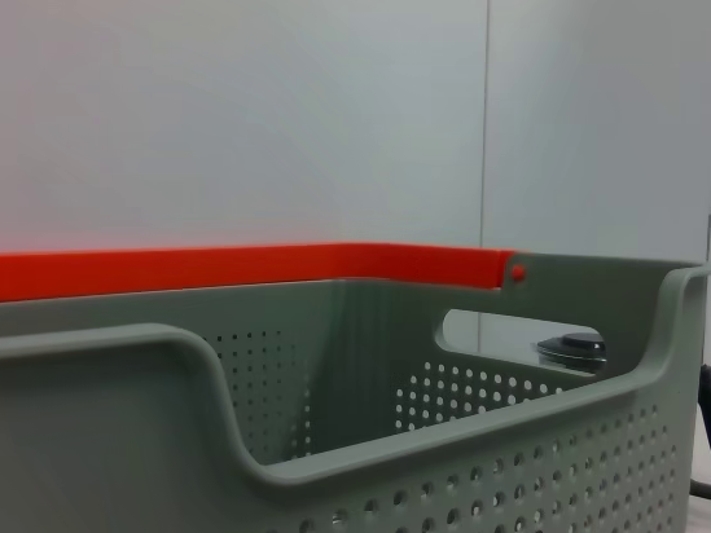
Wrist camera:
Question: Which one's nearer, the spot at (507,104) or the spot at (447,298)?
Answer: The closer one is the spot at (447,298).

Question: Which one's nearer, the spot at (596,337) or the spot at (429,278)?
Answer: The closer one is the spot at (429,278).

Question: Which one's nearer, the spot at (556,113) or the spot at (339,111)?
Answer: The closer one is the spot at (339,111).

Question: how far away is the spot at (29,161) from the camera in this shot
Answer: I'd say 40.1 cm.

Question: Say how far the spot at (596,337) is from the spot at (447,298).
Answer: They're about 17.5 cm apart.

